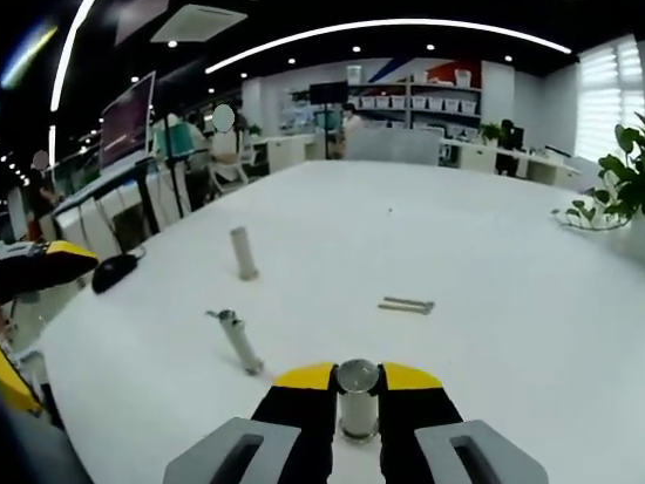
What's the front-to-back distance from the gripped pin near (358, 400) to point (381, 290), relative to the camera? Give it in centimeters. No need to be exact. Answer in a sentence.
It's 16cm deeper.

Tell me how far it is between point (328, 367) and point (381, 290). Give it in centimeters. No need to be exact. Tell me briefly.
18cm

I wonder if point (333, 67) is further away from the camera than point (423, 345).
Yes

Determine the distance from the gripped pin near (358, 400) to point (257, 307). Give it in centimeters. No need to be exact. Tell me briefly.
Estimated: 18cm.

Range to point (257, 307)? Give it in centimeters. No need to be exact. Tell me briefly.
About 25cm from the camera.

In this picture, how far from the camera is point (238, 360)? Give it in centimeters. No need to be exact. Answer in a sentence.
It's about 19cm away.

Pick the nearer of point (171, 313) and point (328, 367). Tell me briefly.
Going with point (328, 367).

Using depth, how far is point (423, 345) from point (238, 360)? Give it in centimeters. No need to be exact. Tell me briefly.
approx 16cm

